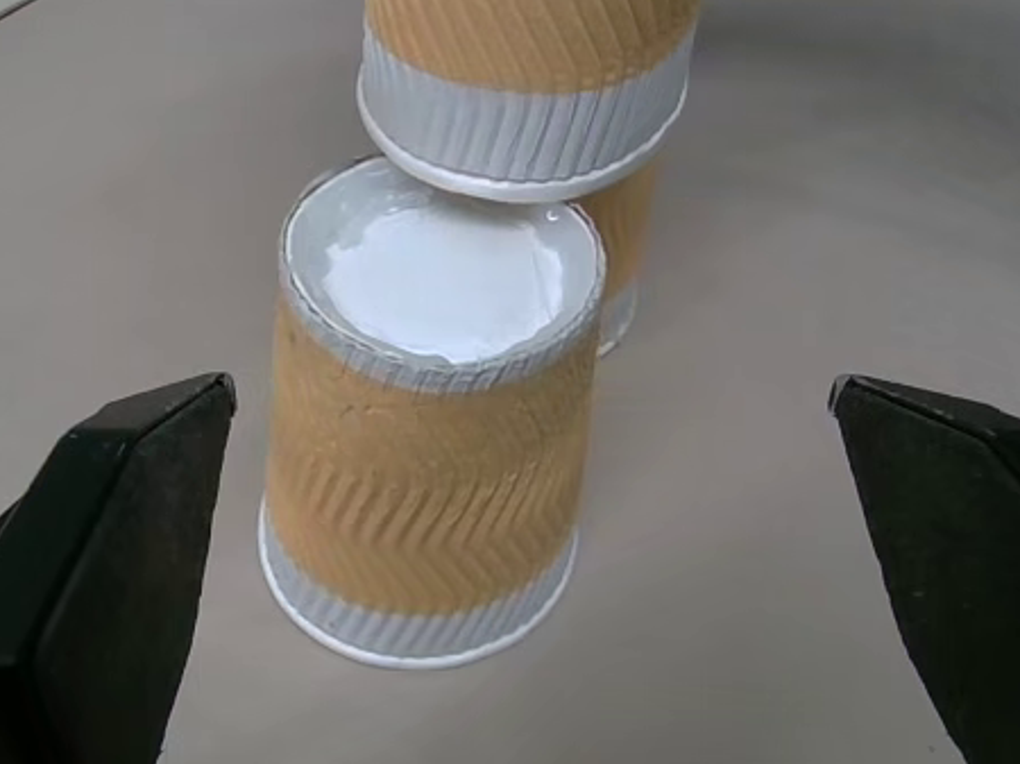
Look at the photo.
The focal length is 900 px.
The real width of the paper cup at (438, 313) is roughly 5 cm.
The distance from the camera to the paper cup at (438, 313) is 13 cm.
